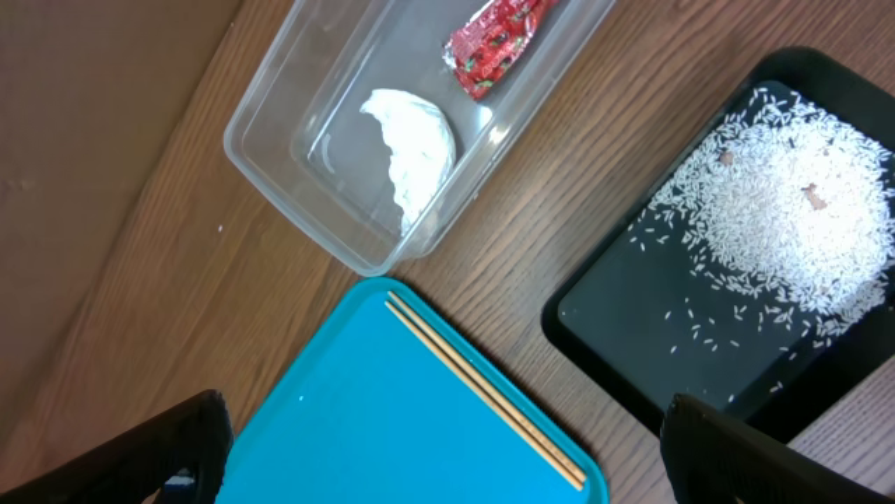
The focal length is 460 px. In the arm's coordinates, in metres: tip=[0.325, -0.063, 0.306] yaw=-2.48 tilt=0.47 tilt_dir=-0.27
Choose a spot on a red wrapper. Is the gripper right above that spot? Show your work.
Red wrapper: pixel (485, 46)
Spot straight below the gripper: (550, 271)
Gap right in the picture ≈ -0.055 m
Gap up in the picture ≈ 0.190 m
Picture right, in the arm's axes = (cos(yaw), sin(yaw)) = (cos(-2.48), sin(-2.48)) = (-0.789, -0.614)
Picture up, in the arm's axes = (-sin(yaw), cos(yaw)) = (0.614, -0.789)
Move = gap right × picture right + gap up × picture up = -0.055 × (-0.789, -0.614) + 0.190 × (0.614, -0.789) = (0.160, -0.116) m
New position = tip + move = (0.325, -0.063) + (0.160, -0.116) = (0.485, -0.179) m
Length of the move = √(0.160² + (-0.116)²) = 0.198 m
Lined up (within 0.02 m)? 0.198 ≥ 0.02, so no
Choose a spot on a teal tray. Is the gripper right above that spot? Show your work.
Teal tray: pixel (371, 431)
Spot straight below the gripper: (550, 271)
Gap right in the picture ≈ -0.172 m
Gap up in the picture ≈ -0.169 m
Picture right, in the arm's axes = (cos(yaw), sin(yaw)) = (cos(-2.48), sin(-2.48)) = (-0.789, -0.614)
Picture up, in the arm's axes = (-sin(yaw), cos(yaw)) = (0.614, -0.789)
Move = gap right × picture right + gap up × picture up = -0.172 × (-0.789, -0.614) + (-0.169) × (0.614, -0.789) = (0.032, 0.239) m
New position = tip + move = (0.325, -0.063) + (0.032, 0.239) = (0.357, 0.176) m
Length of the move = √(0.032² + 0.239²) = 0.241 m
Lined up (within 0.02 m)? 0.241 ≥ 0.02, so no
